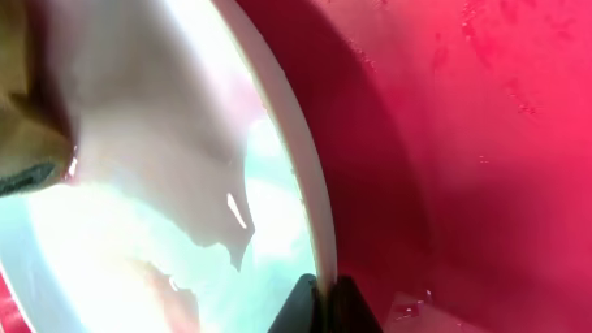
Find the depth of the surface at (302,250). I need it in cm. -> 10.9 centimetres
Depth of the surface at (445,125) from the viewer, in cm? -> 8.3 centimetres
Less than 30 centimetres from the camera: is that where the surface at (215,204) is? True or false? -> true
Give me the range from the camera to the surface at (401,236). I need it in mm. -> 96 millimetres
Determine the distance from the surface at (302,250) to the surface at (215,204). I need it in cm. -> 3.4 centimetres
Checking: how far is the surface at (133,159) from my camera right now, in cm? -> 14.7 centimetres
